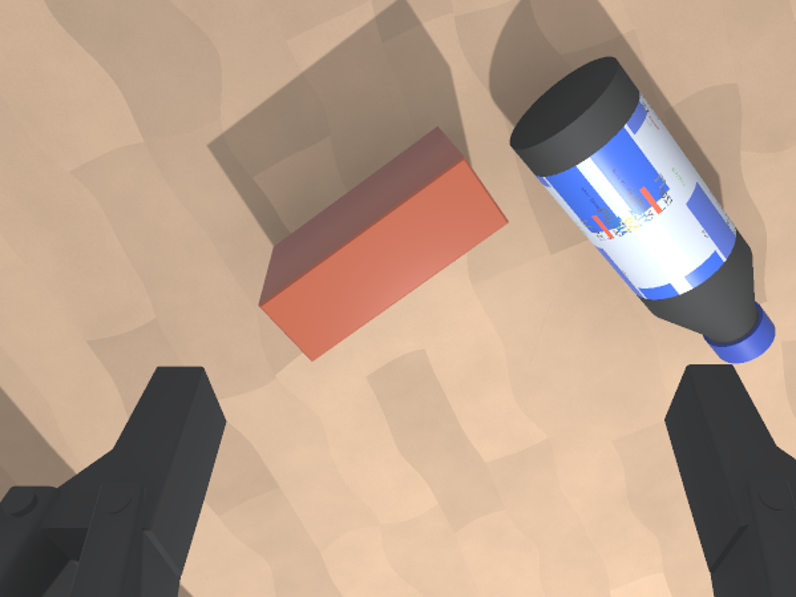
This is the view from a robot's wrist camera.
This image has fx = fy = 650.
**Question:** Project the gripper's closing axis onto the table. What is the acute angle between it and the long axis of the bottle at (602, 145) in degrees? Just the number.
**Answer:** 48

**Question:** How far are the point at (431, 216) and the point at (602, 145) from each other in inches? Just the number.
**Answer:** 3

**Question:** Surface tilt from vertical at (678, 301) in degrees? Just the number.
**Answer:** 53

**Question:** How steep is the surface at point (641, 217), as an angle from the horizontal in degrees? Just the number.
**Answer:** 15

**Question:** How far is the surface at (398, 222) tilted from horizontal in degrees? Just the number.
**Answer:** 0

